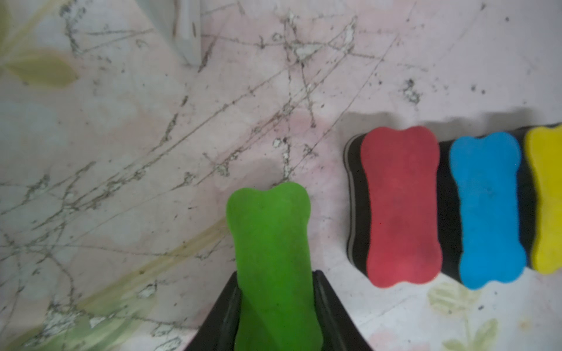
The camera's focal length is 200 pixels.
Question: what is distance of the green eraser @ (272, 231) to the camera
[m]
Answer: Roughly 0.083 meters from the viewpoint.

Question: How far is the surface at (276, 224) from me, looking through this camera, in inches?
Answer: 3.3 inches.

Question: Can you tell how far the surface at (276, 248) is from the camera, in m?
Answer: It's 0.082 meters away.

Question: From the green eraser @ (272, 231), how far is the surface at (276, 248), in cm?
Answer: It's about 0.7 centimeters.

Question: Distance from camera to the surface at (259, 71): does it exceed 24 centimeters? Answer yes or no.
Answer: no

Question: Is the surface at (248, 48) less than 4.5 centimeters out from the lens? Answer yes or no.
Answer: no

